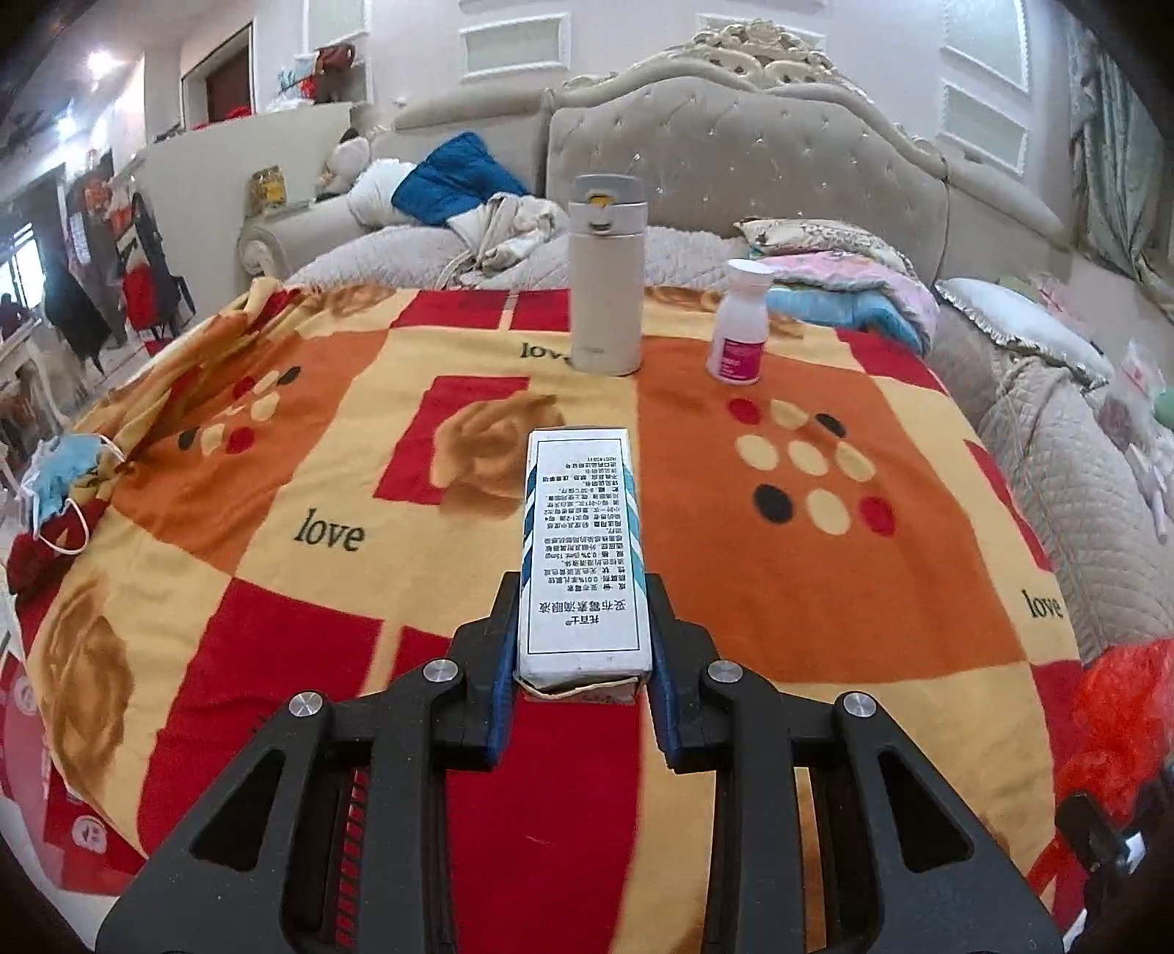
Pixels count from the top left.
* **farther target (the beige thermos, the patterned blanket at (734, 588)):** The beige thermos.
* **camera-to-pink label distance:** 14 inches.
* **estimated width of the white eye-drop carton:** 1 inch.
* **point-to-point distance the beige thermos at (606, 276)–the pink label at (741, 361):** 5 inches.
